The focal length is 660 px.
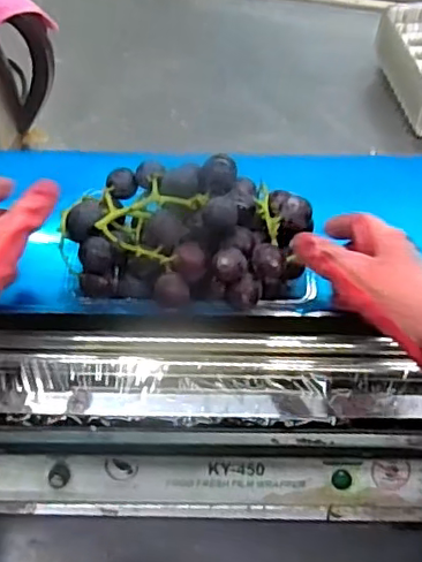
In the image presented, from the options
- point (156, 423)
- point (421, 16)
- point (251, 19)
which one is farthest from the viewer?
point (251, 19)

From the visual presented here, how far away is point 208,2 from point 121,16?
14.2 cm

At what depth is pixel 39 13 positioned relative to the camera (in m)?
0.654

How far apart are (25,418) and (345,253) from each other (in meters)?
0.231

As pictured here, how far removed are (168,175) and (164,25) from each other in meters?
0.606

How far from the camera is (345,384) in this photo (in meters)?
0.460

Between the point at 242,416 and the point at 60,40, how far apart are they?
2.270ft

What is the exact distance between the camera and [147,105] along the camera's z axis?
87.6 cm

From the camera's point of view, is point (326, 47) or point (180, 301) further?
point (326, 47)

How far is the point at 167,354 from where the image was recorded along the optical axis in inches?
20.60

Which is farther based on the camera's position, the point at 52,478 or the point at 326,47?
the point at 326,47

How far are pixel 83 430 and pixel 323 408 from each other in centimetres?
15.9

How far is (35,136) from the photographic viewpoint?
0.801m

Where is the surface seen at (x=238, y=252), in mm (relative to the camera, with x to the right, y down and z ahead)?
(18, -20, 447)

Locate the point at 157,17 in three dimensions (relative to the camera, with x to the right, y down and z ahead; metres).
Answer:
(-0.083, -0.409, 0.995)

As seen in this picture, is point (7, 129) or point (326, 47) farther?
point (326, 47)

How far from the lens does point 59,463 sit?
0.465 m

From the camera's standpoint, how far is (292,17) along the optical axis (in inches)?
39.04

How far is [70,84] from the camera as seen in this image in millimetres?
885

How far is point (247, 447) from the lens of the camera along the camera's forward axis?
0.432 m

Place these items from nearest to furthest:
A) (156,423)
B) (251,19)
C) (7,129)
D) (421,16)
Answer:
1. (156,423)
2. (7,129)
3. (421,16)
4. (251,19)

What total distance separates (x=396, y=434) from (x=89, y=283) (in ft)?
0.755

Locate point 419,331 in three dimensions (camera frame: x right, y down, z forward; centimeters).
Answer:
(11.3, 2.7, 36.3)
